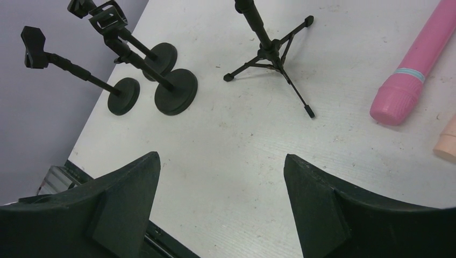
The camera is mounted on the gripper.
[request] When the glossy pink plastic microphone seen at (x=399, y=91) is dragged toward the photo's centre, which side of it trails, right or left?
[reply] right
[request] Poking the glossy pink plastic microphone so it moves toward the image's vertical centre line: left or right side?
[reply] right
